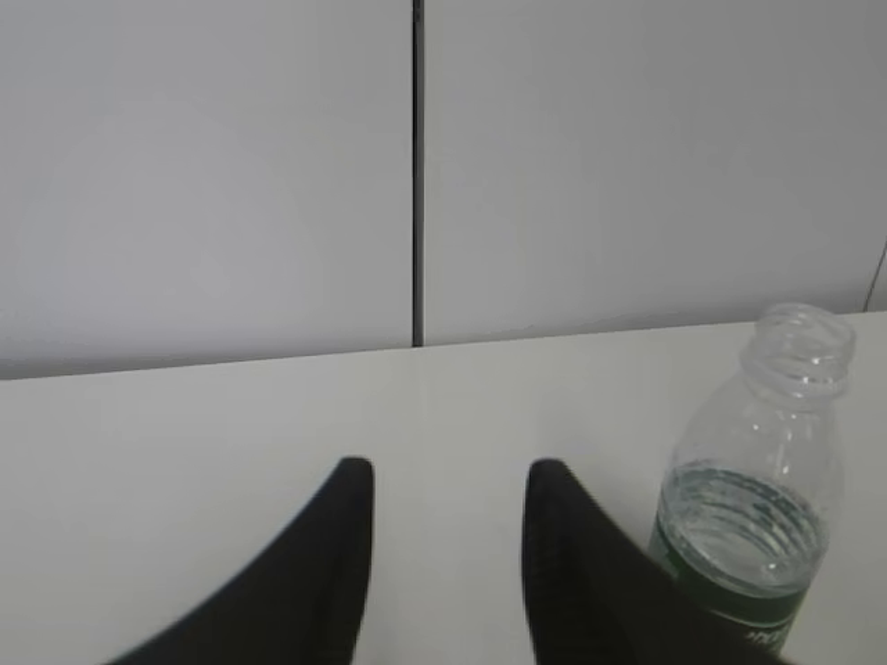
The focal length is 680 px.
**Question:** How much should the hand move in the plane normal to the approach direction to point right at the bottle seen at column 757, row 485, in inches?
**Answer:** 4.2 to the right, 2.8 down

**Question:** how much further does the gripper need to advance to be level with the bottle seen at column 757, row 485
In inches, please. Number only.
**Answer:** 4.0

